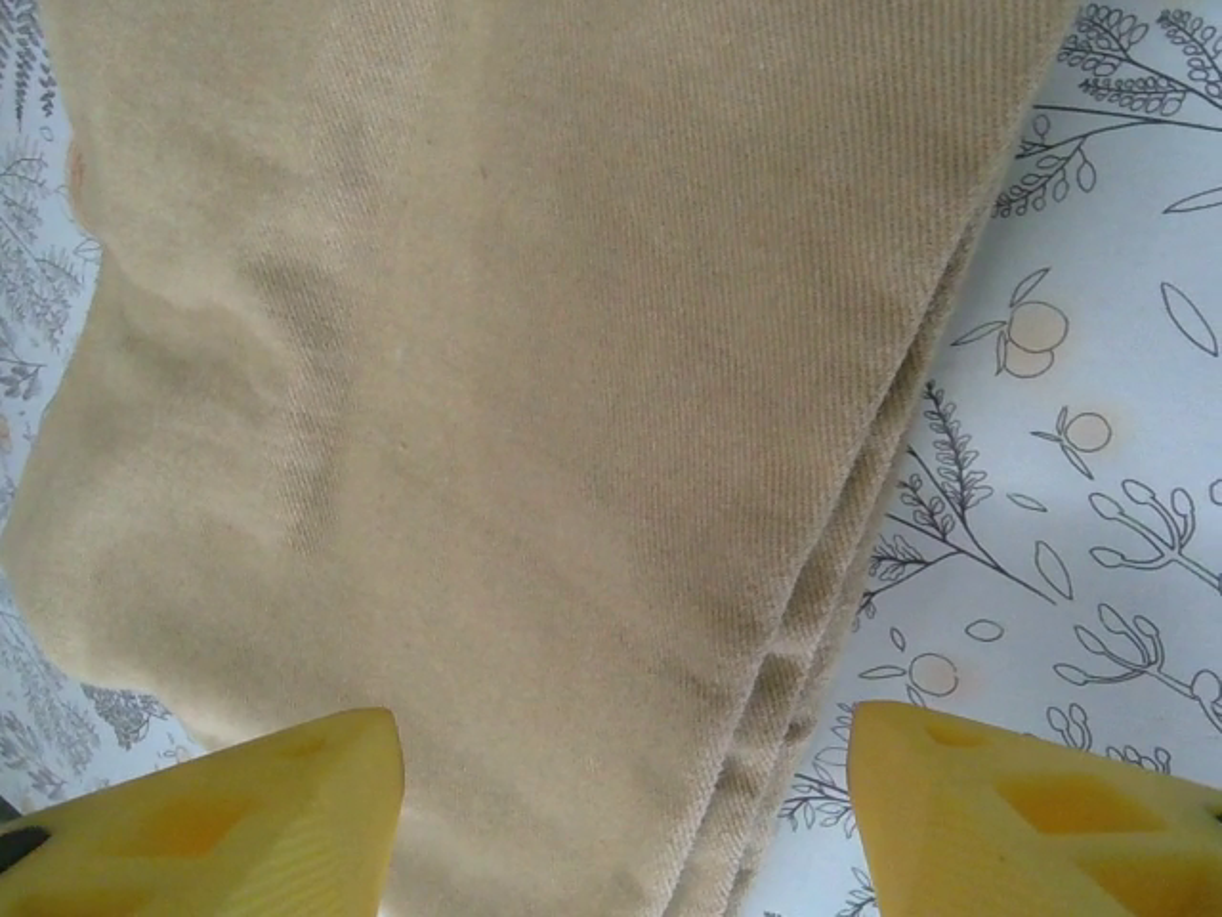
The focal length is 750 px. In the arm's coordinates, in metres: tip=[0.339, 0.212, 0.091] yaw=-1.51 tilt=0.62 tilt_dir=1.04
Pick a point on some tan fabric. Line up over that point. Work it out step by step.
Tan fabric: pixel (485, 396)
Where the gripper would land: (757, 628)
Offset right in the picture ≈ -0.065 m
Offset up in the picture ≈ 0.042 m
Picture right, in the arm's axes = (cos(yaw), sin(yaw)) = (cos(-1.51), sin(-1.51)) = (0.061, -0.998)
Picture up, in the arm's axes = (-sin(yaw), cos(yaw)) = (0.998, 0.061)
Move = offset right × picture right + offset up × picture up = -0.065 × (0.061, -0.998) + 0.042 × (0.998, 0.061) = (0.038, 0.067) m
New position = tip + move = (0.339, 0.212) + (0.038, 0.067) = (0.377, 0.279) m
Length of the move = √(0.038² + 0.067²) = 0.077 m
Lined up already (within 0.02 m)? 0.077 ≥ 0.02, so no
